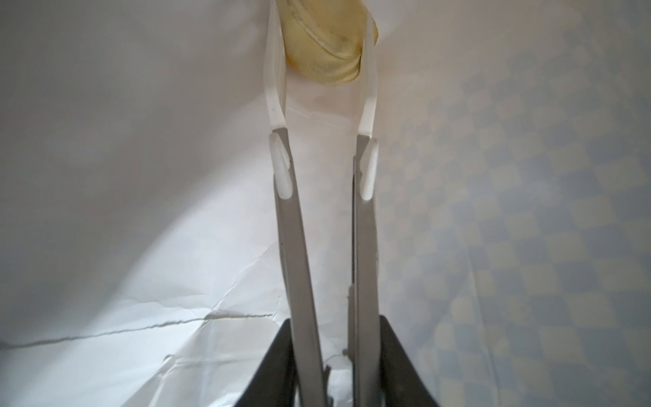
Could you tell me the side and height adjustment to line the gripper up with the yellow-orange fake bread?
left 3 mm, up 96 mm

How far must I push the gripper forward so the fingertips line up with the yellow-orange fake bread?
115 mm

